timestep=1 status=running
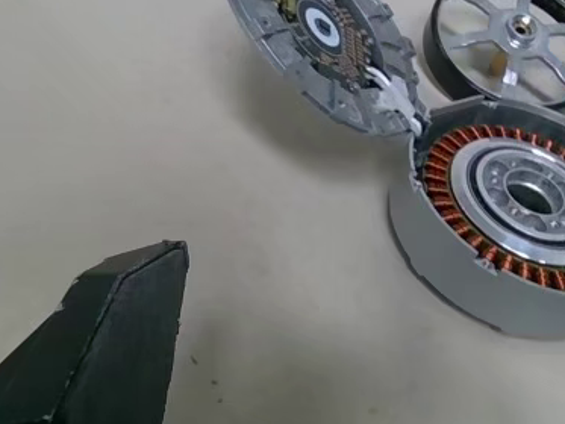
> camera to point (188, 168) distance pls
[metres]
0.180 meters
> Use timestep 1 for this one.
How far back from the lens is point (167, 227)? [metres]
0.166 meters
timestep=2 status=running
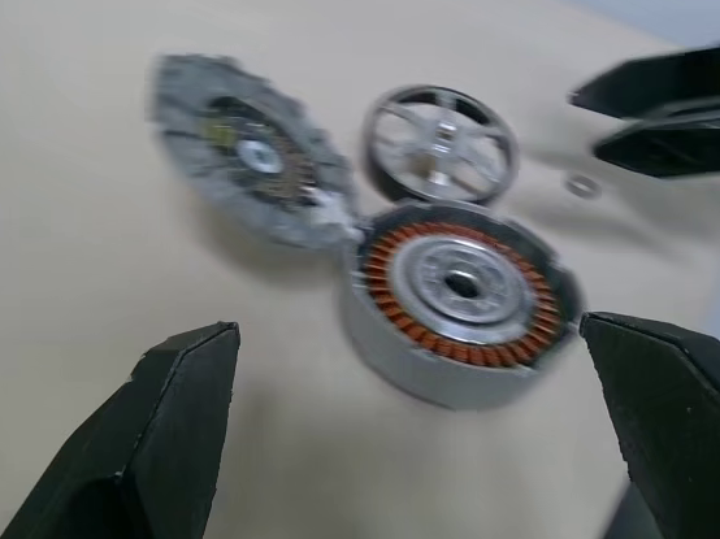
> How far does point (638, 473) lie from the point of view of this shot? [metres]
0.083 meters
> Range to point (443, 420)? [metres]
0.163 meters
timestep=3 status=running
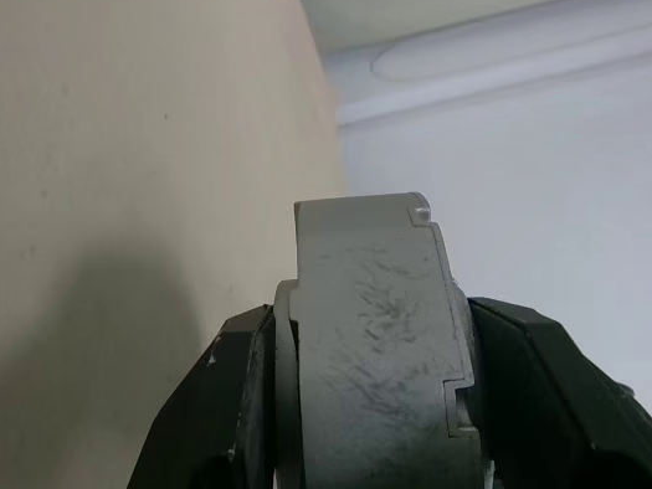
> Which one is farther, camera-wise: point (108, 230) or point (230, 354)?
point (108, 230)
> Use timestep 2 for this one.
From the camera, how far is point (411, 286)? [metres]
0.166 meters
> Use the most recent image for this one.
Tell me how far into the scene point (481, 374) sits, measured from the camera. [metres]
0.081 meters
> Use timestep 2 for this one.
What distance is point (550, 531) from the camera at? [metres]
0.146 meters
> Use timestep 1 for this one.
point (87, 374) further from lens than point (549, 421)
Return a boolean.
false
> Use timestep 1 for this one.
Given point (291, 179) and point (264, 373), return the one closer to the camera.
point (264, 373)
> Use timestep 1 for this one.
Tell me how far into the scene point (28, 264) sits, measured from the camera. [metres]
0.152 meters
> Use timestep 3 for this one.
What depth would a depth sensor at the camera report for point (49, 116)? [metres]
0.129 meters
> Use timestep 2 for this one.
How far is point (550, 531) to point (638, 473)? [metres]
0.076 meters
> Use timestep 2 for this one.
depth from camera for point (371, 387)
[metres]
0.165 meters
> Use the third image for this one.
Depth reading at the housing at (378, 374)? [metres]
0.077 meters
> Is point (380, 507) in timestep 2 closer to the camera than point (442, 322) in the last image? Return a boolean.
false
